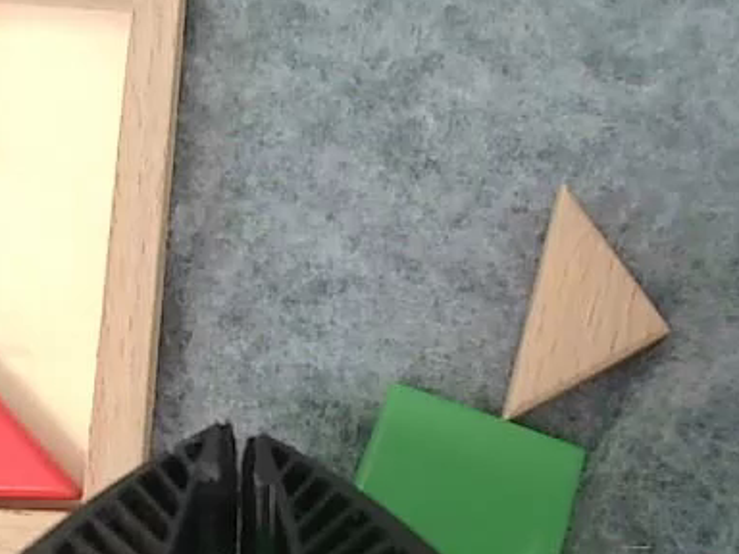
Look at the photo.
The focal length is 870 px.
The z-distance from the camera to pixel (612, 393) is 16.5 centimeters.
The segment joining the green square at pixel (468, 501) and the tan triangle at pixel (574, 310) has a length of 4.1 centimeters.
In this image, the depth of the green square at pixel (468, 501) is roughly 14.8 centimeters.
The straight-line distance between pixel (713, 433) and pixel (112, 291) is 11.1 centimeters.
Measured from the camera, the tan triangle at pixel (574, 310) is 16.4 centimeters away.
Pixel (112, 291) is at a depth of 15.3 centimeters.
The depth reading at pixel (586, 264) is 16.8 centimeters.
